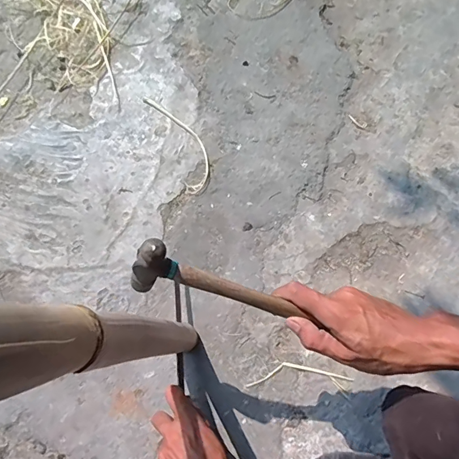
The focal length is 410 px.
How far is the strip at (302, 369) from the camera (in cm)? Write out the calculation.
Edge pixels: (244, 385), (353, 379)
Actual size ≈ 14.9 cm
Size in pixels = √((353 − 244)² + (385 − 379)²) = 109 px
Distance from the camera = focal length × actual size / size in pixels = 410 × 14.9 / 109 = 56.0 cm
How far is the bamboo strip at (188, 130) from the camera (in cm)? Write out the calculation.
Edge pixels: (149, 98), (195, 194)
Actual size ≈ 17.1 cm
Size in pixels = √((195 − 149)² + (194 − 98)²) = 106 px
Distance from the camera = focal length × actual size / size in pixels = 410 × 17.1 / 106 = 66.1 cm
